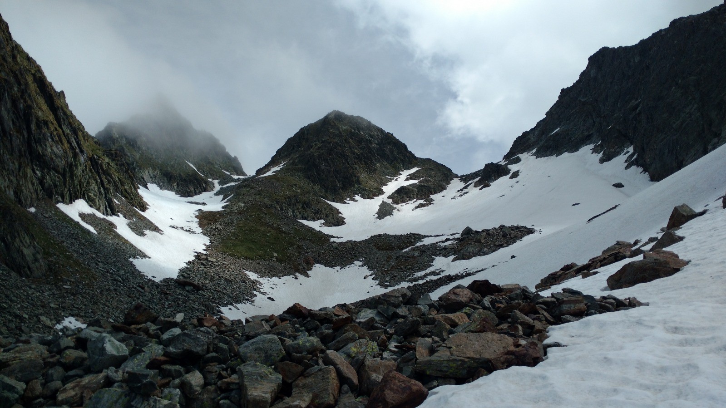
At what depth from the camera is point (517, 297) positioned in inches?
556

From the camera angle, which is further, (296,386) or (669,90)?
(669,90)

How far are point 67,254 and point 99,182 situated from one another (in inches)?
836

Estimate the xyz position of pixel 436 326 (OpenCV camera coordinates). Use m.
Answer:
(2.46, 4.12, 11.39)

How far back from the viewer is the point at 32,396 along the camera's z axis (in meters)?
8.82

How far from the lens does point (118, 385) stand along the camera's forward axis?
896cm

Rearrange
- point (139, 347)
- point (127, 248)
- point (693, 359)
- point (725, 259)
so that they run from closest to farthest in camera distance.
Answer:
1. point (693, 359)
2. point (139, 347)
3. point (725, 259)
4. point (127, 248)

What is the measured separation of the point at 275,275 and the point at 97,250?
24.8 m

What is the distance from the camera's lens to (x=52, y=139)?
128 feet

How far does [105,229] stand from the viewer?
38688mm

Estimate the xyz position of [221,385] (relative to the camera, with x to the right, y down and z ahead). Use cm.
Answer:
(-376, 484, 898)

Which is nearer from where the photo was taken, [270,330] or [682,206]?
[270,330]

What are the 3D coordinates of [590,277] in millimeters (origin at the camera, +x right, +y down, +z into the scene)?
(12044, 3926, 17922)

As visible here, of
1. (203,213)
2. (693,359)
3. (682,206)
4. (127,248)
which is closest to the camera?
(693,359)

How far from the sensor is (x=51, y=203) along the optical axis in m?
35.6

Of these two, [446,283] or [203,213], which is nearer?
[446,283]

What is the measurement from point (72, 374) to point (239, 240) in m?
55.2

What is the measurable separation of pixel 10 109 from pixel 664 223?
203ft

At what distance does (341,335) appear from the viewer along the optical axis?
450 inches

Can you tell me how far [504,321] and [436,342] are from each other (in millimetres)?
3233

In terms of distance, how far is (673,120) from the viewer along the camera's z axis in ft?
240

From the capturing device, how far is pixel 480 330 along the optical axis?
1066 cm

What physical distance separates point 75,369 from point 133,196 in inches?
2235
